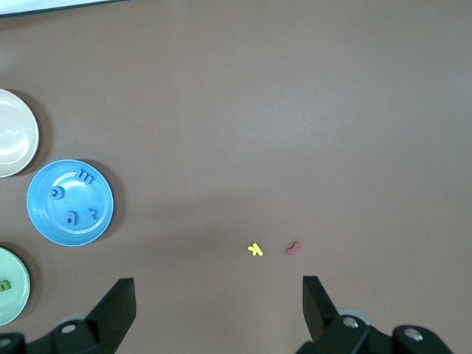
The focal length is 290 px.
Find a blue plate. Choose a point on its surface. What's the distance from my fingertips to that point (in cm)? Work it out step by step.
Where the fingertips would meet: pixel (218, 282), depth ≈ 16.4 cm
Blue plate: pixel (69, 199), depth ≈ 65.5 cm
Ahead = object depth - fingertip depth = 65.5 - 16.4 = 49.1 cm
Right of the fingertips ≈ -37.7 cm
Down from the fingertips ≈ -1.0 cm
Distance = sqrt(ahead^2 + right^2 + down^2) = sqrt(49.1^2 + (-37.7)^2 + (-1.0)^2) = 61.9 cm
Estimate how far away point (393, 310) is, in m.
0.67
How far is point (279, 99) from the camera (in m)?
0.63
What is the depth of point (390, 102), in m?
0.63
